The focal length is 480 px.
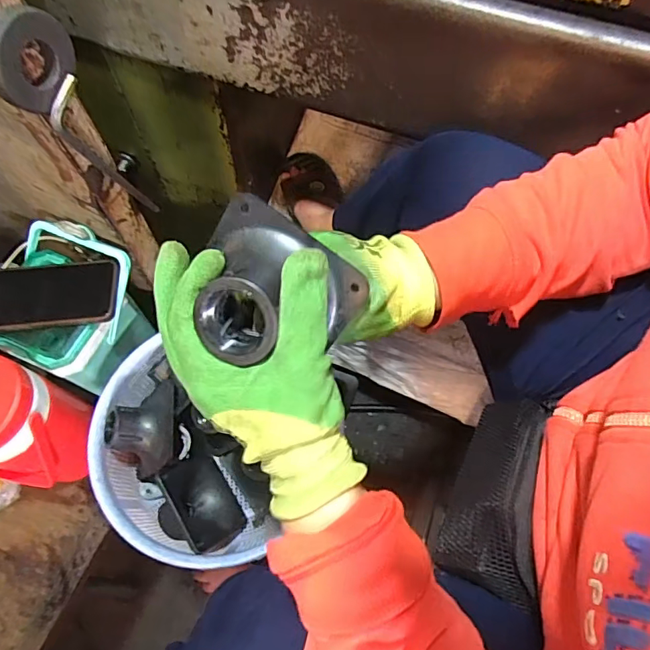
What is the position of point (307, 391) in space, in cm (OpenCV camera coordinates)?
(-0.9, 3.2, 23.3)

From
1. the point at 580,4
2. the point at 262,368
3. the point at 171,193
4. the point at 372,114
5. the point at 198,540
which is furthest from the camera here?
the point at 171,193

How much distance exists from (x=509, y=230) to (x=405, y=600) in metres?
0.230

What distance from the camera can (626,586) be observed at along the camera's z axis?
0.187 meters

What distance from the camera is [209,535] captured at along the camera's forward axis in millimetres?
478

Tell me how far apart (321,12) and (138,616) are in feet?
3.460

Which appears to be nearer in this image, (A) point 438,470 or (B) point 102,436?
(B) point 102,436

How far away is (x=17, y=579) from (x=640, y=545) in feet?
2.231

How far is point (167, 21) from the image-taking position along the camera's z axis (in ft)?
1.741

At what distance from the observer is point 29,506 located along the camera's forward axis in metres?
0.617

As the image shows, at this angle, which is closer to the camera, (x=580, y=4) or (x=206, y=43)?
(x=580, y=4)

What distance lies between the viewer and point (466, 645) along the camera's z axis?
25.8cm

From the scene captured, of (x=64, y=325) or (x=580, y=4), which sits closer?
(x=580, y=4)

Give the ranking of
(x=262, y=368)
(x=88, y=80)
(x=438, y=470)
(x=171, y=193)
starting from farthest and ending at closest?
(x=438, y=470) > (x=171, y=193) > (x=88, y=80) > (x=262, y=368)

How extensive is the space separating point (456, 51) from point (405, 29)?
5.0 centimetres

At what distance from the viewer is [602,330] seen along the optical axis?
38.8 centimetres

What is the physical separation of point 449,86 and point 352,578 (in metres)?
0.429

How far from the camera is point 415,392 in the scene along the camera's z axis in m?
0.919

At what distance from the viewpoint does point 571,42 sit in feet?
1.286

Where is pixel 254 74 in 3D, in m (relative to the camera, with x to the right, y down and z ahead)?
(-0.078, -0.279, 0.540)

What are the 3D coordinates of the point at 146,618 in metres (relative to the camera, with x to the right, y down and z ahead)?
(-0.354, 0.583, 0.937)

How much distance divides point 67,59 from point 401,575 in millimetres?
431

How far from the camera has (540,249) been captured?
1.053 feet
